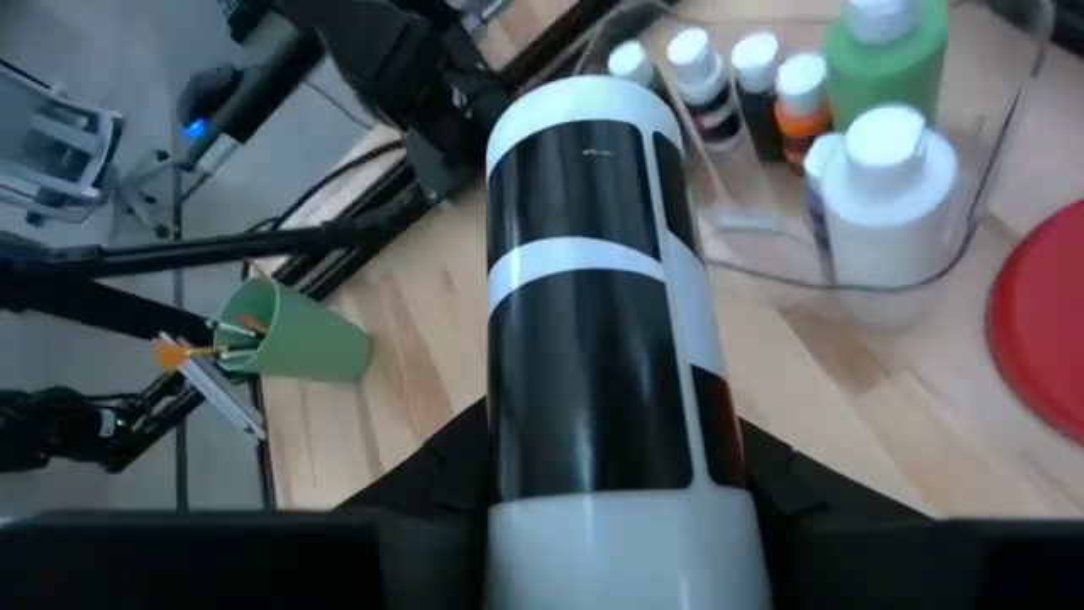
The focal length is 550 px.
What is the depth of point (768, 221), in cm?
39.5
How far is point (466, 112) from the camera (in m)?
0.532
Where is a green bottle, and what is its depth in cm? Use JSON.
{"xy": [886, 41], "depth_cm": 23.9}
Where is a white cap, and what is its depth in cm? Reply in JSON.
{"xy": [754, 51], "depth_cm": 32.6}
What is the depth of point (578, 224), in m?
0.073
